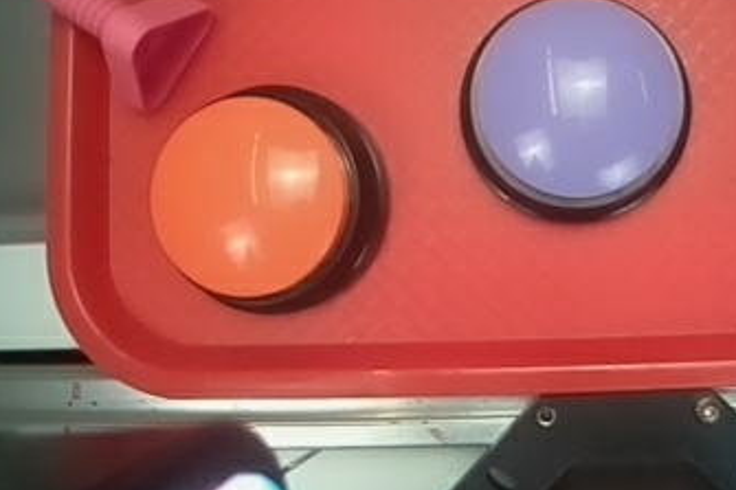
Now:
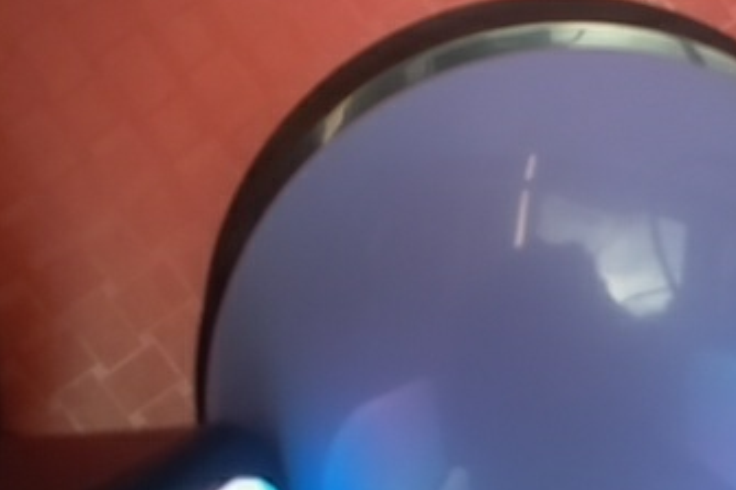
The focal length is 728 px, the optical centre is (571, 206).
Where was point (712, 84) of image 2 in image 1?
[587, 3]
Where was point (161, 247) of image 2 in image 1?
[438, 110]
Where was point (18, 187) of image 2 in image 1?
[388, 101]
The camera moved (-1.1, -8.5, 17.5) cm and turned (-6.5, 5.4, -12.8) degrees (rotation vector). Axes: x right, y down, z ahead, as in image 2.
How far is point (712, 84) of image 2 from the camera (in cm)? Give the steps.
In image 1: (587, 3)
Lens distortion: small
Without the rotation = (587, 3) rotated by (6.5, -5.4, 12.8) degrees = (574, -87)
Disparity in y = -87 − 84 = -171 px
Pixels from centre = -87 − 206 = -293 px
Depth = (focal length × move down − pixels from centre × move ahead) ÷ disparity = (728 × (-8.5) − (-293) × 17.5) ÷ (-171) = (-6188 − (-5127.5)) ÷ (-171) = -1060.5 ÷ (-171) = 6.2 cm
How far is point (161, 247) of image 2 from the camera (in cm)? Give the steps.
In image 1: (438, 110)
Lens distortion: too large to triangulate
Depth ≈ 9.0 cm
